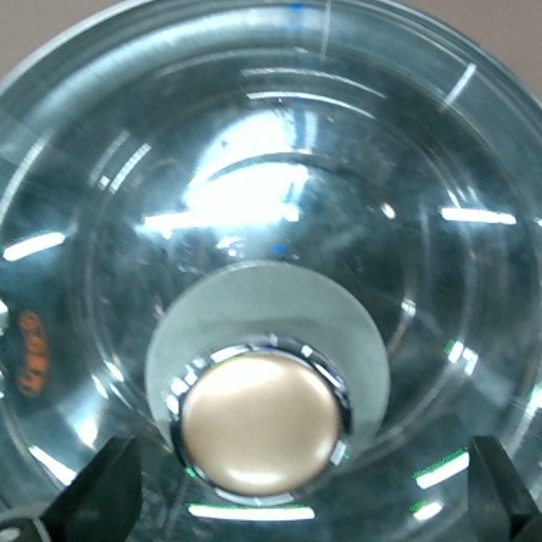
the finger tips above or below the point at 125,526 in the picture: Above.
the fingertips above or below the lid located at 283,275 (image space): Below.
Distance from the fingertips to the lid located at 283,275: 5.4 cm.
